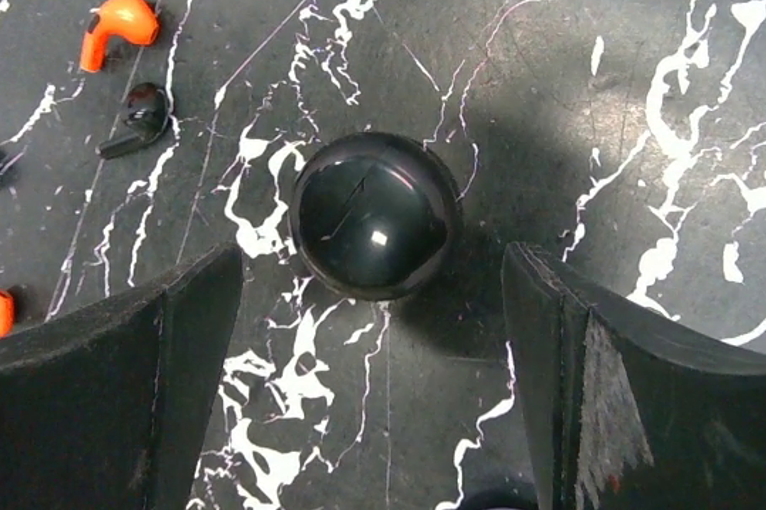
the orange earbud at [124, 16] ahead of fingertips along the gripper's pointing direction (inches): 2.7
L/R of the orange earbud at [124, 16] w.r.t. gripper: left
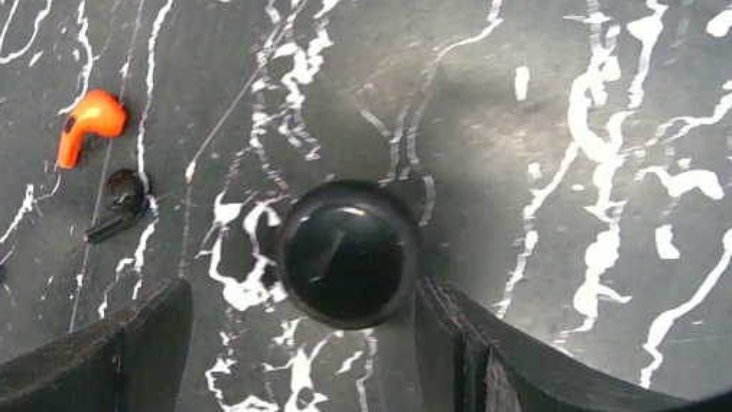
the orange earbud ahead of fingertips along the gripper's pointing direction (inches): 2.7
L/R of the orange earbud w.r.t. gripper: left
